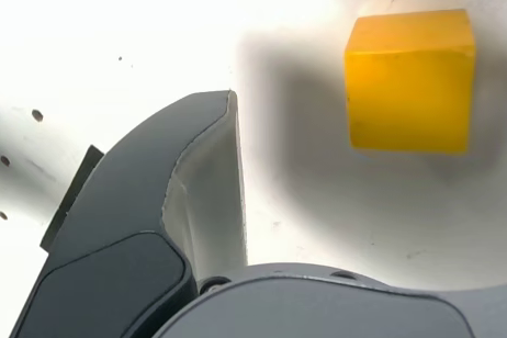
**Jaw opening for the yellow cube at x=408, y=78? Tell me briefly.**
Looks like 40 millimetres.

